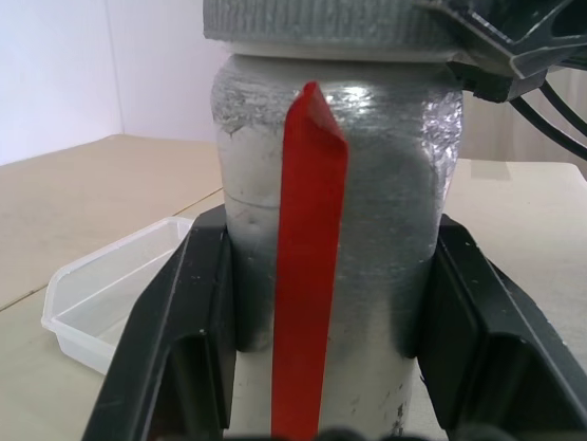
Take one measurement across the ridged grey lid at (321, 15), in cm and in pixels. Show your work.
Actual size ≈ 3.5 cm
Edge pixels: (204, 11), (433, 20)
Size in pixels = sqrt((433 - 204)^2 + (20 - 11)^2) = 229 px
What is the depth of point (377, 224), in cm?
6.3
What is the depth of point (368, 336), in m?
0.072
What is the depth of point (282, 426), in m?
0.077
